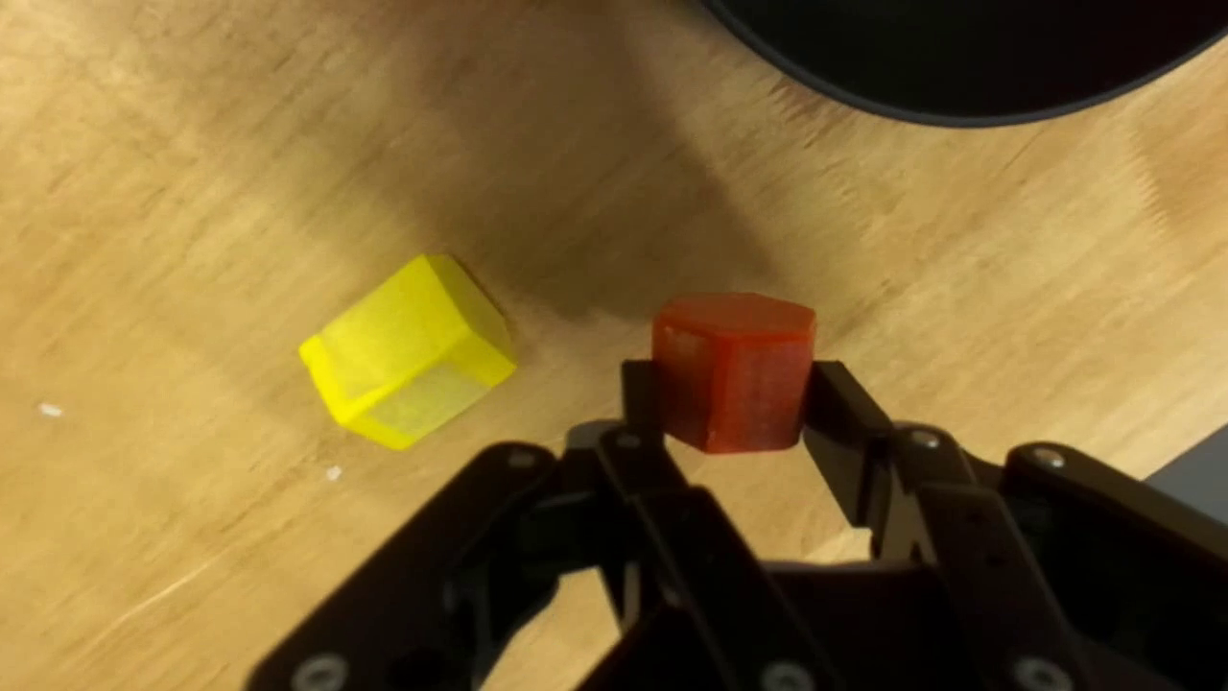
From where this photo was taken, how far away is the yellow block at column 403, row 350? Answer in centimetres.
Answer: Approximately 16.9 cm.
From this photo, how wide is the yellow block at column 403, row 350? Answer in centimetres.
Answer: Looks like 5.1 cm.
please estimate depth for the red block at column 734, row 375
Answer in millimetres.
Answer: Roughly 151 mm.
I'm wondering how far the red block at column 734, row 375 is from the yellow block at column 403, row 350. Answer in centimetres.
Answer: I'd say 7.9 cm.
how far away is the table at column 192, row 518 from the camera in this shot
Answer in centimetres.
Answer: Somewhere near 21.8 cm.
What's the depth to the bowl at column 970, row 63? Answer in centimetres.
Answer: I'd estimate 16.0 cm.
